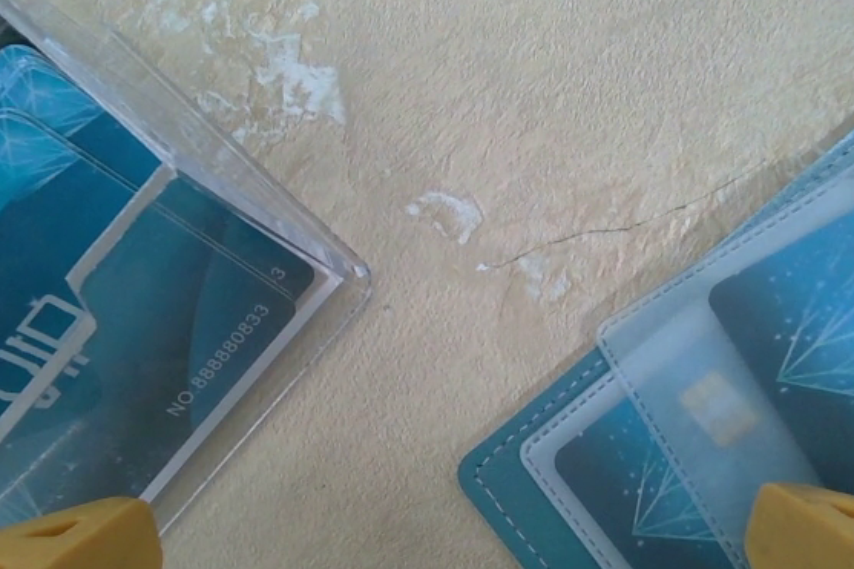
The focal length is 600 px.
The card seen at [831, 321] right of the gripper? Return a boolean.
True
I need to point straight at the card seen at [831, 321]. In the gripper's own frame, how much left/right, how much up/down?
Right by 60 mm, up by 28 mm
